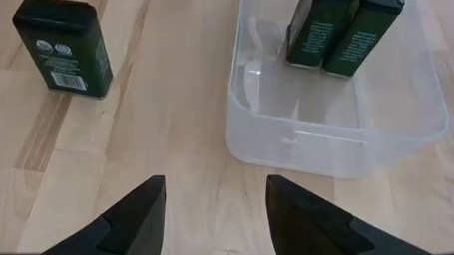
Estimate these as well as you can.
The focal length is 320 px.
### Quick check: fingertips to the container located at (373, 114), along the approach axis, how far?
The container located at (373, 114) is 18.9 cm ahead.

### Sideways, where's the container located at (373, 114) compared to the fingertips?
16.4 cm to the right, roughly.

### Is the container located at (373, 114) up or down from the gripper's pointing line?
It's down.

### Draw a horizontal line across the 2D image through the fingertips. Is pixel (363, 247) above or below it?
Pixel (363, 247) appears below the fingertips in the 2D image.

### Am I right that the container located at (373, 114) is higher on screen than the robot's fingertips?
Yes.

